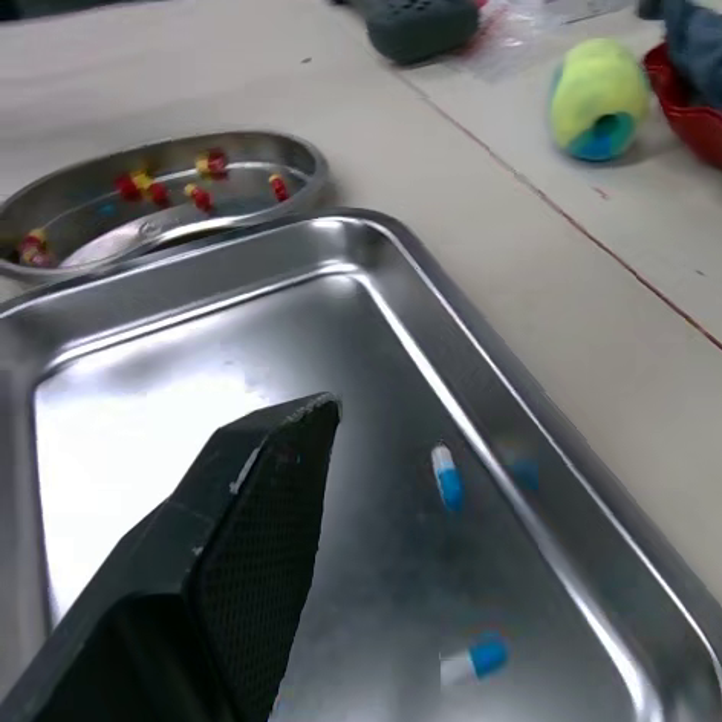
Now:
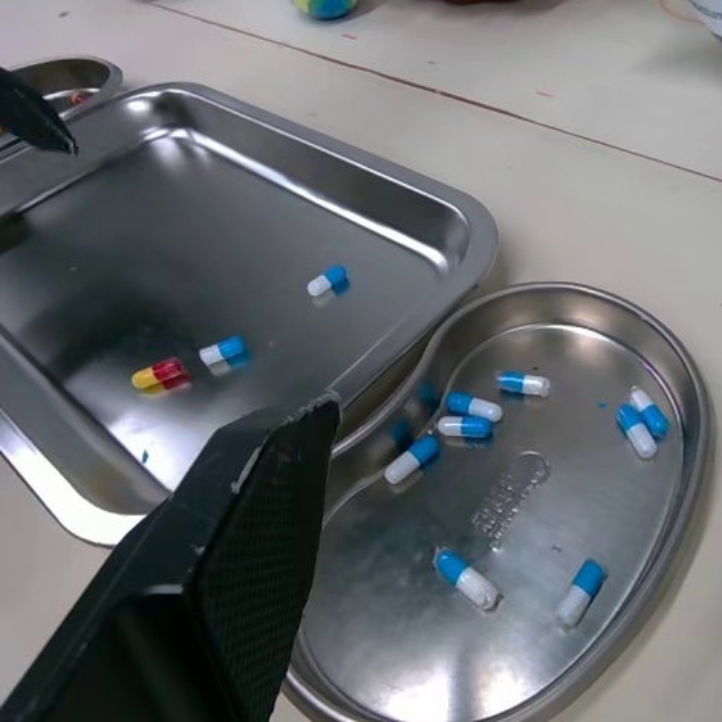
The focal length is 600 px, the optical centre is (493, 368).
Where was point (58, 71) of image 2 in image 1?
[265, 142]
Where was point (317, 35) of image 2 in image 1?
[563, 178]
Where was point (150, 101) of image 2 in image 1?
[345, 228]
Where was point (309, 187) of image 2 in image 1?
[493, 440]
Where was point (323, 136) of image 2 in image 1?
[535, 379]
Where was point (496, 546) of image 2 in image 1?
out of view
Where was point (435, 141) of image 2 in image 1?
[682, 422]
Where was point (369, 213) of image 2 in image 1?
[563, 532]
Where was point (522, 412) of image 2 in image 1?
out of view
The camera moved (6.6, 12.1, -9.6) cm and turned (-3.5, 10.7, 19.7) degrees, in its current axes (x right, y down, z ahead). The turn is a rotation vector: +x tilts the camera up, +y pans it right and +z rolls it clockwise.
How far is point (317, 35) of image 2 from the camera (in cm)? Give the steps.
Same point in image 1: (563, 178)
Lens distortion: small
With the camera's turn undone = (563, 178) rotated by (3.5, -10.7, -19.7) degrees = (377, 143)
Parallax in y = 143 − 35 = 108 px
Pixels from centre = 143 − 368 = -225 px
Depth = (focal length × move down − pixels from centre × move ahead) ÷ parallax = (600 × 12.1 − (-225) × (-9.6)) ÷ 108 = (7260 − 2160) ÷ 108 = 5100 ÷ 108 = 47.2 cm
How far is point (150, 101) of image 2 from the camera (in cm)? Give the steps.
Same point in image 1: (345, 228)
Lens distortion: small
With the camera's turn undone = (345, 228) rotated by (3.5, -10.7, -19.7) degrees = (168, 261)
Parallax in y = 261 − 101 = 160 px
Pixels from centre = 261 − 368 = -107 px
Depth = (focal length × move down − pixels from centre × move ahead) ÷ parallax = (600 × 12.1 − (-107) × (-9.6)) ÷ 160 = (7260 − 1027.2) ÷ 160 = 6232.8 ÷ 160 = 39.0 cm
